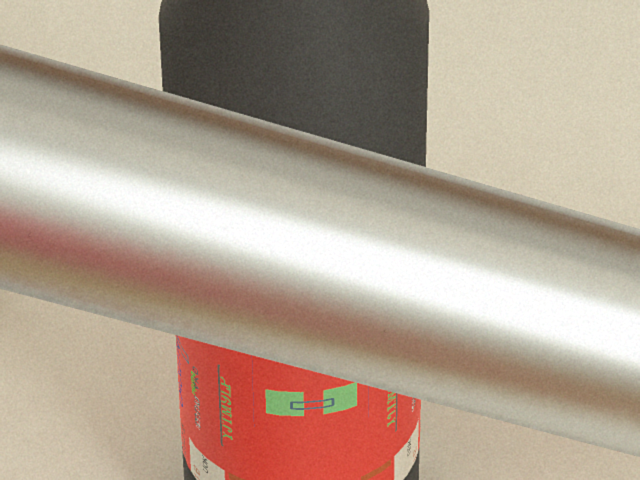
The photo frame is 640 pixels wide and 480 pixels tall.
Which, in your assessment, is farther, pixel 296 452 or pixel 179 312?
pixel 296 452

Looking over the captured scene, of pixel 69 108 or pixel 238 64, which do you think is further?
pixel 238 64

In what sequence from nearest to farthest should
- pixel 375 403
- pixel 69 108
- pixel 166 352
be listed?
pixel 69 108 → pixel 375 403 → pixel 166 352

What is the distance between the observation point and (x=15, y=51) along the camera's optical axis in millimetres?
581

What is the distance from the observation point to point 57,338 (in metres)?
1.15

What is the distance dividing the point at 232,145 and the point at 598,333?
8.8 centimetres

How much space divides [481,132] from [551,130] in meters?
0.03

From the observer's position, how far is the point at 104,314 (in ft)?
1.94

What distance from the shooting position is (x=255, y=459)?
1.00 m

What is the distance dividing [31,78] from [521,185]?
66.3 centimetres

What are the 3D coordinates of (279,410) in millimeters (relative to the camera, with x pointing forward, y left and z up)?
(980, 14, -59)

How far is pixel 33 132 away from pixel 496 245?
0.331 ft

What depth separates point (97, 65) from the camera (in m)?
1.28

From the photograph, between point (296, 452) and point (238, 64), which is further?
point (296, 452)

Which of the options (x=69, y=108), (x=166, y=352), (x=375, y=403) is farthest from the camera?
(x=166, y=352)

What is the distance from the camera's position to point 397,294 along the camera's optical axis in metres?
0.59

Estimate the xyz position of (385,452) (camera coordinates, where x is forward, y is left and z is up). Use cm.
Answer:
(101.0, -2.3, -7.6)

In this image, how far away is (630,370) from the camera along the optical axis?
1.974ft

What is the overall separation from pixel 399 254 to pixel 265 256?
29mm

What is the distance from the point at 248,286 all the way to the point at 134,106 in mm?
43

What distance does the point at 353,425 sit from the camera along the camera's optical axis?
3.249 feet

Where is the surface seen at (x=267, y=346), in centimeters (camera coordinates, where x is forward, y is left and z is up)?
(59.2, 1.1, -2.2)

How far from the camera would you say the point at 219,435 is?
1002 millimetres
